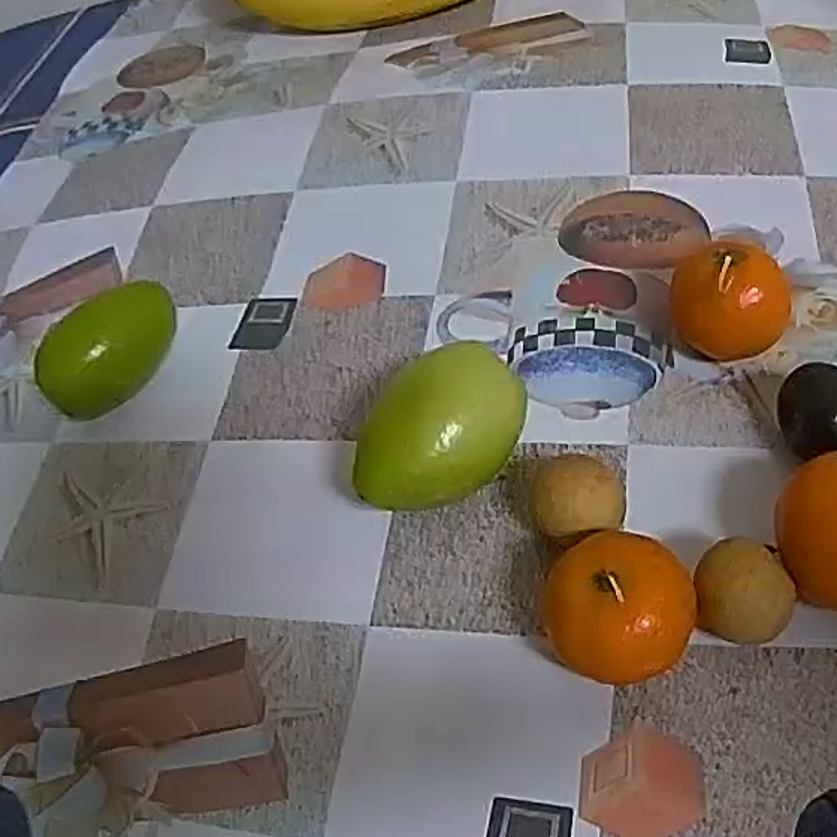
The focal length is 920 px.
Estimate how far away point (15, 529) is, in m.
0.298
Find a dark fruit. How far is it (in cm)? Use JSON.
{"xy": [822, 407], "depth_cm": 22.9}
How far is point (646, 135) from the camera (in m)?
0.333
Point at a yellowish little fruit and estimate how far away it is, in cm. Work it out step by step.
Position in the image: (740, 583)
Edge pixels: (745, 538), (745, 643)
Apparent size = 643 - 538 = 105 px
True size ≈ 2.5 cm
Depth = focal length * true size / apparent size = 920 * 2.5 / 105 = 21.9 cm
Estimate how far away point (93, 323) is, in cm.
29.6
